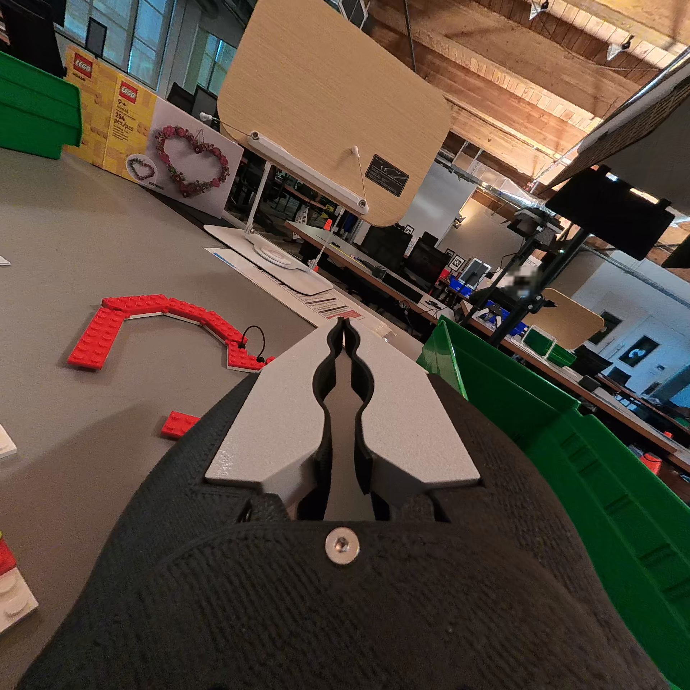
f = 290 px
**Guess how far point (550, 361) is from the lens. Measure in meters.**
1.777

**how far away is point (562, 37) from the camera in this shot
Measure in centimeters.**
311.6

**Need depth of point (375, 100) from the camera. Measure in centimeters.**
47.1

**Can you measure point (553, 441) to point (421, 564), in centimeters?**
41.0

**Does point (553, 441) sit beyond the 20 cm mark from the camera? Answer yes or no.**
yes

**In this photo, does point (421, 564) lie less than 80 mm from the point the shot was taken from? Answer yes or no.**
yes

